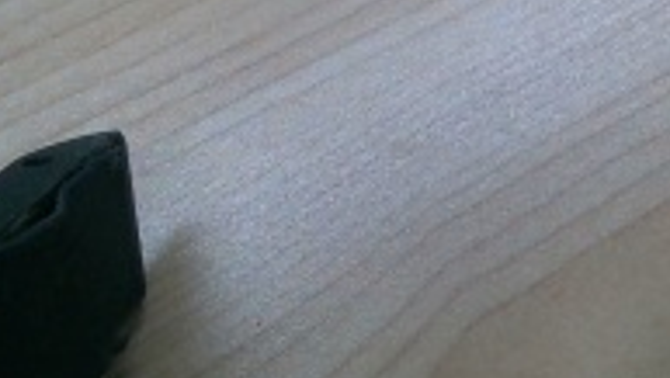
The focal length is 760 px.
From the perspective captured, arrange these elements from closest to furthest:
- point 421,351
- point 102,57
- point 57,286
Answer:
point 57,286, point 421,351, point 102,57

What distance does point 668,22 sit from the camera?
0.111 meters

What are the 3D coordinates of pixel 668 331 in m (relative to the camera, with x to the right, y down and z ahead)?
(0.043, 0.018, 0.094)

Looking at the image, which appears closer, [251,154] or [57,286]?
[57,286]

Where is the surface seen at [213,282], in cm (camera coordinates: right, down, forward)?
(-1.6, 1.2, 10.3)

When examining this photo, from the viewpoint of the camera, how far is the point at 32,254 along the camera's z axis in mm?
72

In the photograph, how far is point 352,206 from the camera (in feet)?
0.344

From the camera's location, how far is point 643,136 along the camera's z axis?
0.342 ft

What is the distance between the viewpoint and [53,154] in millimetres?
84

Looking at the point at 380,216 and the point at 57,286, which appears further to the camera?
the point at 380,216

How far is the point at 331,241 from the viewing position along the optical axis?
0.103m

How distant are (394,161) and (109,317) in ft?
0.140

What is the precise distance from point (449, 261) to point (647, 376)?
2.8cm

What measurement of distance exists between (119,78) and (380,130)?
0.132ft

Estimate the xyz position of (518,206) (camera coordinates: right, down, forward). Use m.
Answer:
(0.025, 0.002, 0.102)

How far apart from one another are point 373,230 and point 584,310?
0.097 feet

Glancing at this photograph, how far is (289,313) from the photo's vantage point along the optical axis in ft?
0.328

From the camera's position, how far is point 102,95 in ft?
0.377

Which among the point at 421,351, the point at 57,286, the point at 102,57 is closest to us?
the point at 57,286

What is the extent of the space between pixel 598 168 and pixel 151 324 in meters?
0.064

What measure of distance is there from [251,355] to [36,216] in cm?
3.5

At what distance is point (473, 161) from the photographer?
0.105 meters
